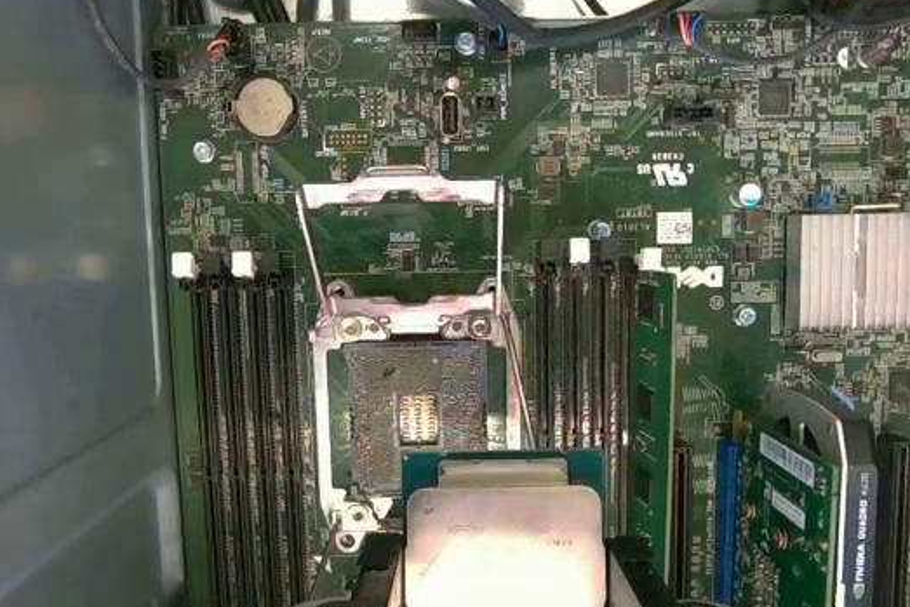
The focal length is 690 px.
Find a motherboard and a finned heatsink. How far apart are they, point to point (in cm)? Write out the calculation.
Motherboard: pixel (453, 240), depth ≈ 25.0 cm
Finned heatsink: pixel (855, 263), depth ≈ 24.1 cm
Difference in the image plane ≈ 14.1 cm
Depth difference = 25.0 − 24.1 = 0.9 cm
Straight-line distance = √(difference in the image plane² + depth difference²) = √(14.1² + 0.9²) = 14.1 cm
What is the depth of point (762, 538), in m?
0.227
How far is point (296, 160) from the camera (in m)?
0.247
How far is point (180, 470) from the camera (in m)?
0.257
